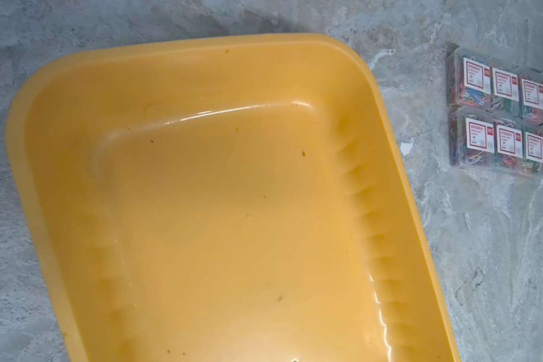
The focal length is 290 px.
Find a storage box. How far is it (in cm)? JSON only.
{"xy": [14, 135], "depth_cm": 15.6}
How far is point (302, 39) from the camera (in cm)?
23.0
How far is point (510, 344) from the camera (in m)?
0.374
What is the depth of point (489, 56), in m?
0.407
